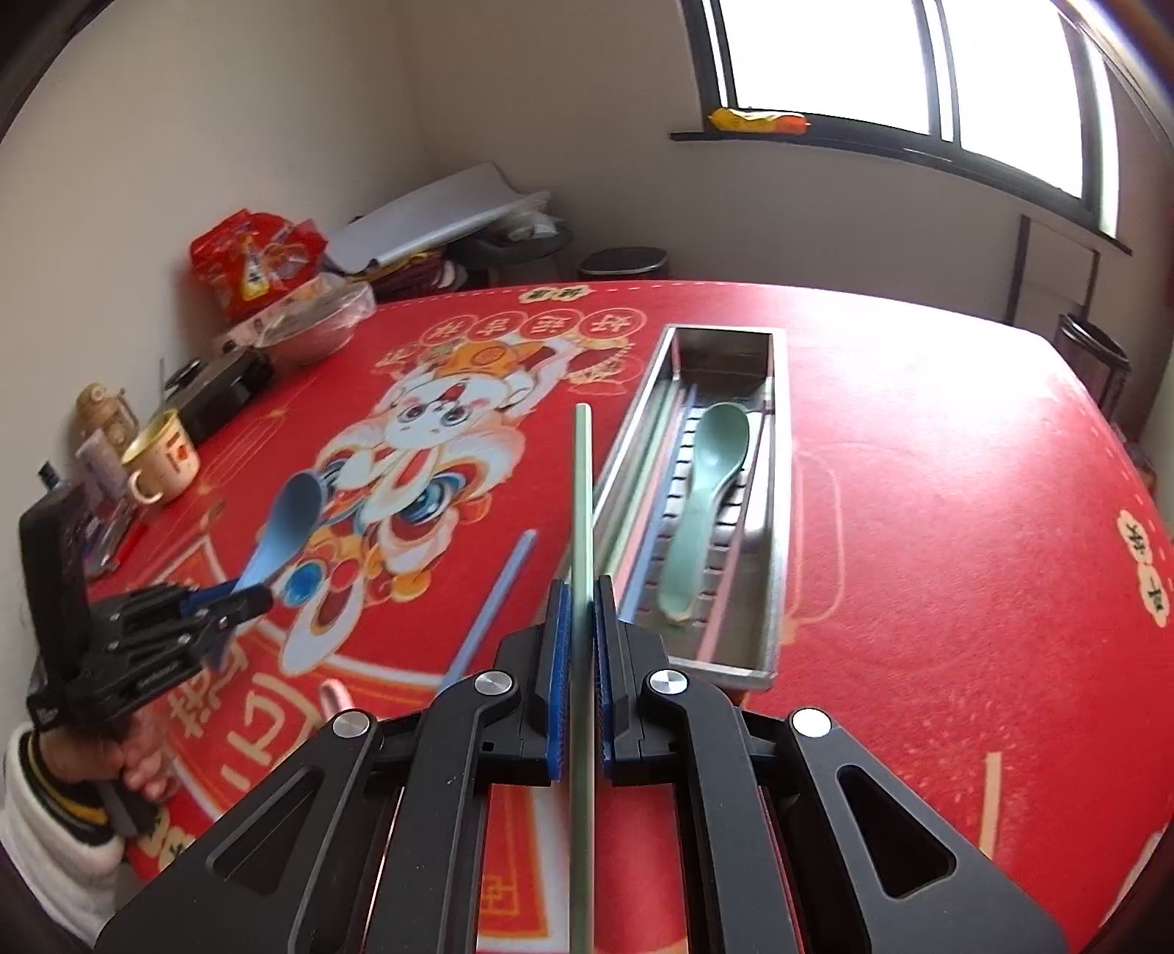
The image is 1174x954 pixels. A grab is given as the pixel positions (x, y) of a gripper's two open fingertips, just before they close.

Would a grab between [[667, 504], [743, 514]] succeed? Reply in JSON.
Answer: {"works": true}

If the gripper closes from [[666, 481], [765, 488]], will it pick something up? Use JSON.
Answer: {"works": false, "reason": "blocked"}

